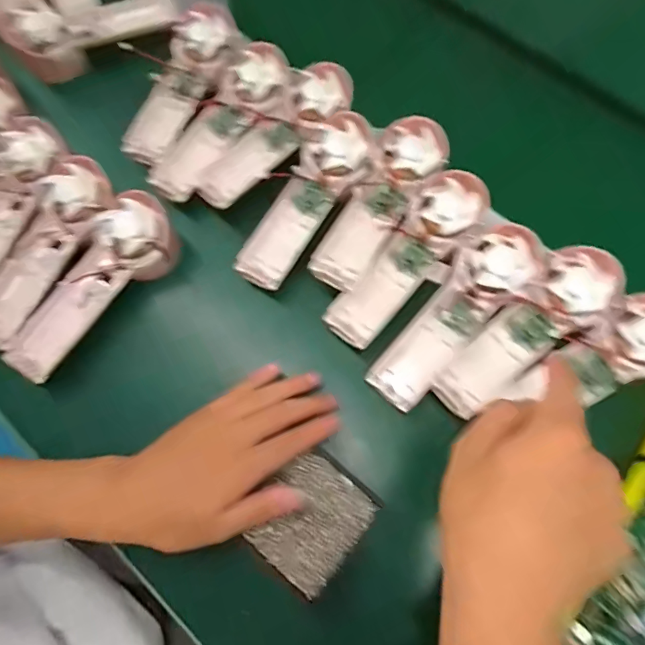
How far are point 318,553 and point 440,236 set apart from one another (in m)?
0.273

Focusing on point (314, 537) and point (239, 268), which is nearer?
point (314, 537)

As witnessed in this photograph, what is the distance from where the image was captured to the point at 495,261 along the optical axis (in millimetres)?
351

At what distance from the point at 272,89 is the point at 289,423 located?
1.041 feet

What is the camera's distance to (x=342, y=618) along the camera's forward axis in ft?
1.041

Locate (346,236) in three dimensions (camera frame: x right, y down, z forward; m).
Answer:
(0.020, -0.075, 0.373)

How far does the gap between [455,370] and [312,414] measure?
0.401 ft

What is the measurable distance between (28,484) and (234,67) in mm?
400

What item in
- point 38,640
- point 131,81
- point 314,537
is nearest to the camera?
point 314,537

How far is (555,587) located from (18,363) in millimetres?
392

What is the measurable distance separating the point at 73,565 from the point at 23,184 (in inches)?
13.94

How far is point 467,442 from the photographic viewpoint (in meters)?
0.233

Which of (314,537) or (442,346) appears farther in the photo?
(442,346)

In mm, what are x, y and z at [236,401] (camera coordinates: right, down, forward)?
(-65, 60, 328)

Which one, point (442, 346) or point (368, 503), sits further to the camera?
point (442, 346)

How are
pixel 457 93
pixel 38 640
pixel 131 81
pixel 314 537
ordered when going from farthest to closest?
pixel 457 93
pixel 131 81
pixel 38 640
pixel 314 537

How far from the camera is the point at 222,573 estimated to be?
330 mm

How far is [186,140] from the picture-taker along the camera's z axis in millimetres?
415

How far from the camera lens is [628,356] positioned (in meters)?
0.343

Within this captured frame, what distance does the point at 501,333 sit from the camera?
35.2 centimetres

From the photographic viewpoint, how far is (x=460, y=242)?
1.216 ft

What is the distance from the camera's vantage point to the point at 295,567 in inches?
12.19

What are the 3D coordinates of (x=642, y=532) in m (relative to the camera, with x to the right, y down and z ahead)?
(0.239, 0.157, 0.322)
